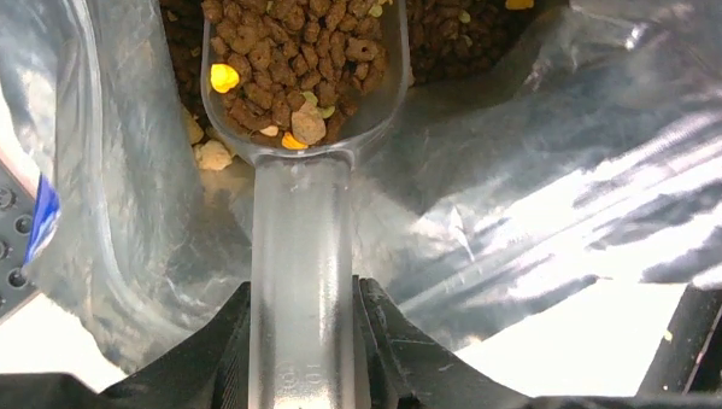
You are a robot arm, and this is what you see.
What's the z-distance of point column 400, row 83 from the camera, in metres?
roughly 0.145 metres
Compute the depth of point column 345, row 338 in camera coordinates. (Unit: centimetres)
roughly 11.6 centimetres
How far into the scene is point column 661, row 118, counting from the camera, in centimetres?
roughly 12.9 centimetres
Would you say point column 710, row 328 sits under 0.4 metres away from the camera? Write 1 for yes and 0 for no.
1
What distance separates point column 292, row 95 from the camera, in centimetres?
roughly 14.0 centimetres
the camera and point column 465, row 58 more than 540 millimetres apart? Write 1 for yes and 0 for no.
0
